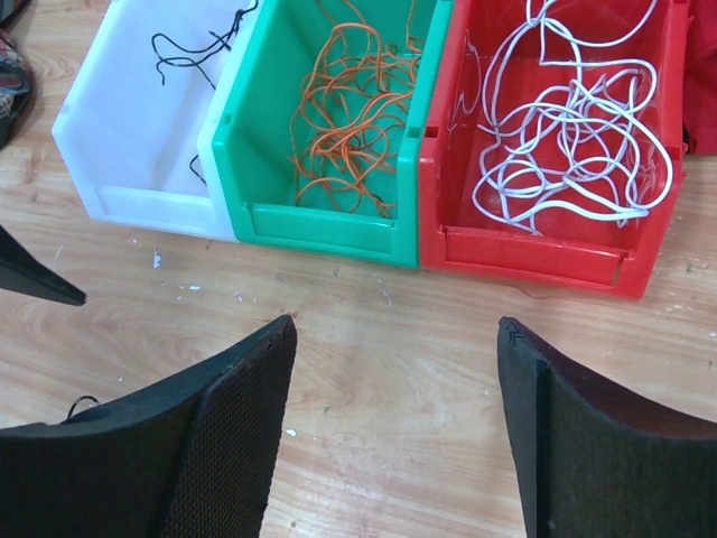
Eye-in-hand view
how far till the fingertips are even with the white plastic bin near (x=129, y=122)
0.218 meters forward.
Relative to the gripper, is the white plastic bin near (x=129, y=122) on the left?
Yes.
